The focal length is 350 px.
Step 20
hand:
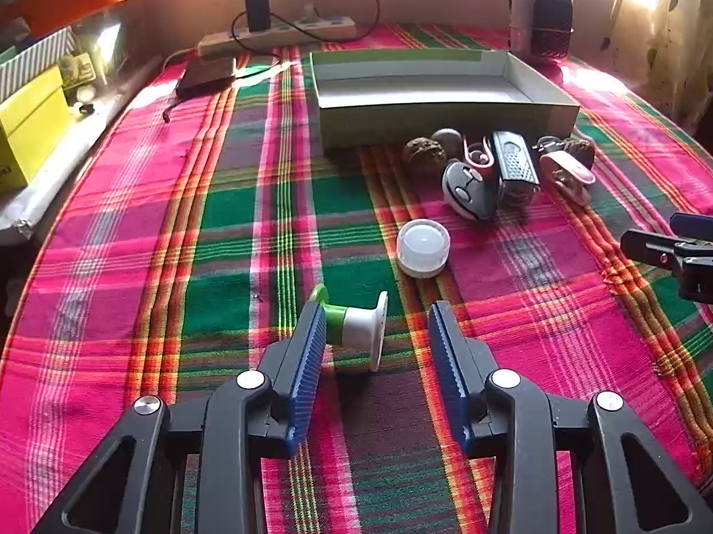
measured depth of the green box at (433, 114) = 264 mm
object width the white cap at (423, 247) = 27 mm
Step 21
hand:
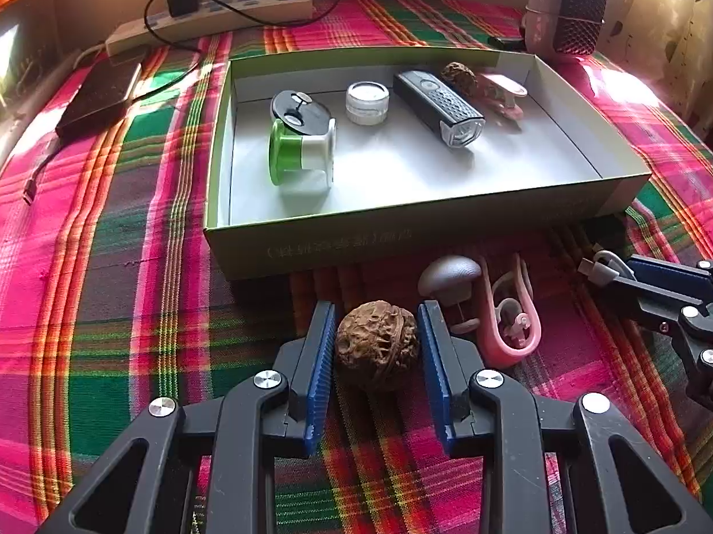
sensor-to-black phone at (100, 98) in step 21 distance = 217 mm
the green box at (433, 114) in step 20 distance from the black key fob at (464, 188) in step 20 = 84 mm
